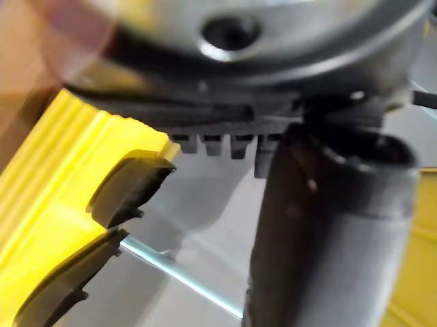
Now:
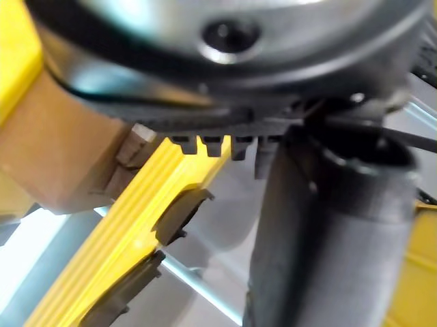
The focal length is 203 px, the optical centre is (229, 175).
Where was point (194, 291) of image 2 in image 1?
[167, 275]
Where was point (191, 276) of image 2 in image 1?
[162, 259]
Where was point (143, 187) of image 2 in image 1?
[43, 143]
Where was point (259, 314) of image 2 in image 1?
on the gripper
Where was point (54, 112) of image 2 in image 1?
out of view
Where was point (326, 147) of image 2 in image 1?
on the gripper
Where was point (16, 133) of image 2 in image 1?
out of view
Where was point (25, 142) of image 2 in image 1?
out of view
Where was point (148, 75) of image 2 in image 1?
on the gripper
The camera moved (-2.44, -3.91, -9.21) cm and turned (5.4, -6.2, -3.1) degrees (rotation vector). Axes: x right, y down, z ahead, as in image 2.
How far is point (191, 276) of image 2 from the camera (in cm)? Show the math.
Match in image 1: (162, 259)
Lens distortion: small
Corrected for the turn = (162, 259) rotated by (-5.4, 6.2, 3.1) degrees = (178, 276)
Shift in x = 178 − 191 = -13 px
Pixels from centre = 178 − 229 = -51 px
Depth = (focal length × move right − pixels from centre × move ahead) / shift = (203 × (-2.44) − (-51) × (-9.21)) / (-13) = (-495.32 − 469.71) / (-13) = -965.03 / (-13) = 74.2 cm
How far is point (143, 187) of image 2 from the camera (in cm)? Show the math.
Match in image 1: (43, 143)
Lens distortion: small
Corrected for the turn = (43, 143) rotated by (-5.4, 6.2, 3.1) degrees = (83, 156)
Shift in x = 83 − 143 = -60 px
Pixels from centre = 83 − 229 = -146 px
Depth = (focal length × move right − pixels from centre × move ahead) / shift = (203 × (-2.44) − (-146) × (-9.21)) / (-60) = (-495.32 − 1344.66) / (-60) = -1839.98 / (-60) = 30.7 cm
